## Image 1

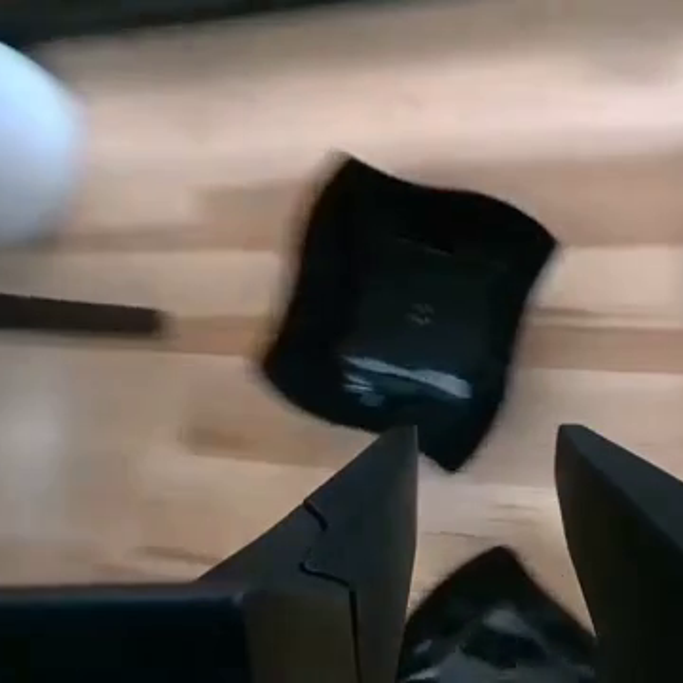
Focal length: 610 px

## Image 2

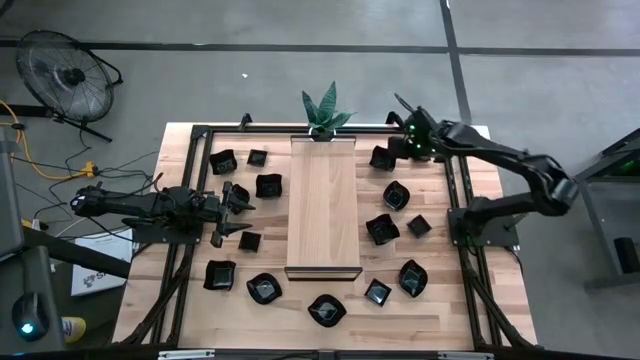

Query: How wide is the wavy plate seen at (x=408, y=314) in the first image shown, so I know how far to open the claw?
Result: 3.6 inches
